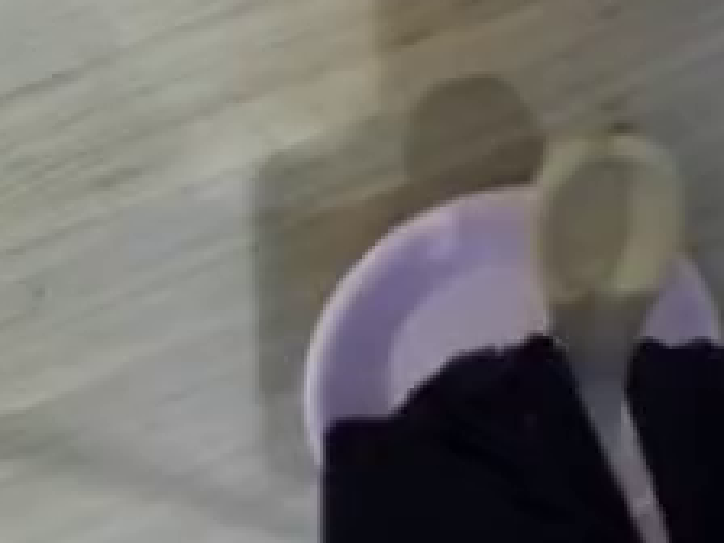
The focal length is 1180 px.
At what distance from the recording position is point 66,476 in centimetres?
23.1

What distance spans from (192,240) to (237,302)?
15mm

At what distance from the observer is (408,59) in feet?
0.685

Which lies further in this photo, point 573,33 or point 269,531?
point 269,531

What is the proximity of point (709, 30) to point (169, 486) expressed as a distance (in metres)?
0.134

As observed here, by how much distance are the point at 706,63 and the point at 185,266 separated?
10.2cm

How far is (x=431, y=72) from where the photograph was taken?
0.689 ft

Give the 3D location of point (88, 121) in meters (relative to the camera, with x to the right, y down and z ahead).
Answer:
(-0.048, -0.026, 0.206)

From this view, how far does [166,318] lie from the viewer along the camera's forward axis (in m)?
0.221

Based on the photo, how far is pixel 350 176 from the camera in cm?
21.5

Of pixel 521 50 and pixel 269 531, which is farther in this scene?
pixel 269 531

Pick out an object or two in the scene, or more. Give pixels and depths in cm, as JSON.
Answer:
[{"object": "wooden spoon", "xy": [609, 244], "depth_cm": 19.9}]

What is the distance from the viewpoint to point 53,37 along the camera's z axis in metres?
0.200

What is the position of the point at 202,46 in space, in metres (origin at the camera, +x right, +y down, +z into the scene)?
(-0.028, -0.039, 0.203)

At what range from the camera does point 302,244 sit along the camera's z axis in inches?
8.62

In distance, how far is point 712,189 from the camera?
0.225 meters

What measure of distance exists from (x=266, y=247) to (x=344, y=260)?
0.049 feet

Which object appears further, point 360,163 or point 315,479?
point 315,479
